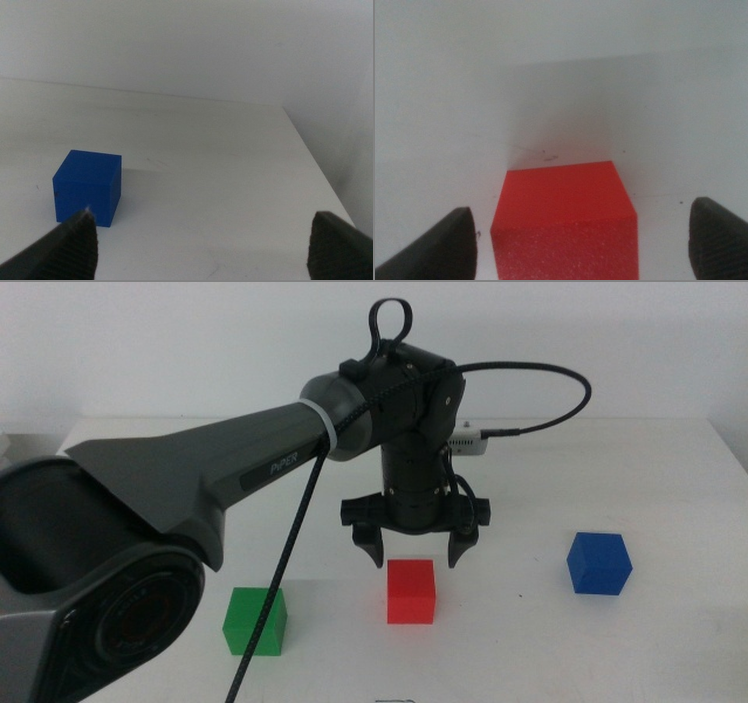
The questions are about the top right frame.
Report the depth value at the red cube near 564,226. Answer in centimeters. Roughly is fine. About 12 cm from the camera.
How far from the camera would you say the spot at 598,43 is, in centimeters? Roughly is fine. 15 cm.
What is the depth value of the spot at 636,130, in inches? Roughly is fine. Roughly 6 in from the viewpoint.
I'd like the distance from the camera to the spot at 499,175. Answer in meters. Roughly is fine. Approximately 0.16 m.
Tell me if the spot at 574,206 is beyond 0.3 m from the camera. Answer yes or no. no
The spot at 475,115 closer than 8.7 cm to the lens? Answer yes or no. no
